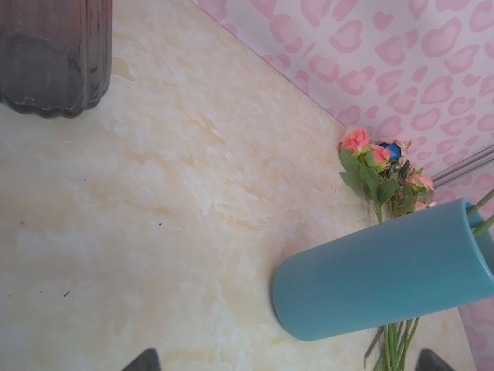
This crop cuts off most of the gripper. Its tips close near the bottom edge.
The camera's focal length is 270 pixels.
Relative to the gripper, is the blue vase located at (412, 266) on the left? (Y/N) N
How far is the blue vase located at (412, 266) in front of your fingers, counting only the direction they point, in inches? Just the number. 4
